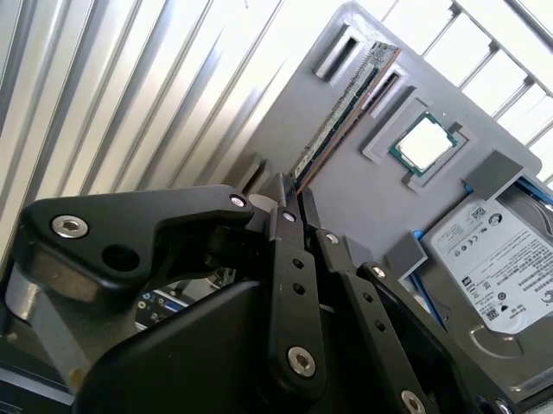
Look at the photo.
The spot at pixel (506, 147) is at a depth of 0.26 m.
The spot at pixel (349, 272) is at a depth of 0.11 m.
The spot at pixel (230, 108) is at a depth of 0.26 m.
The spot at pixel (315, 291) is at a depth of 0.09 m.
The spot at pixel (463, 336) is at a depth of 0.22 m.
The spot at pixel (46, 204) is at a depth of 0.07 m.
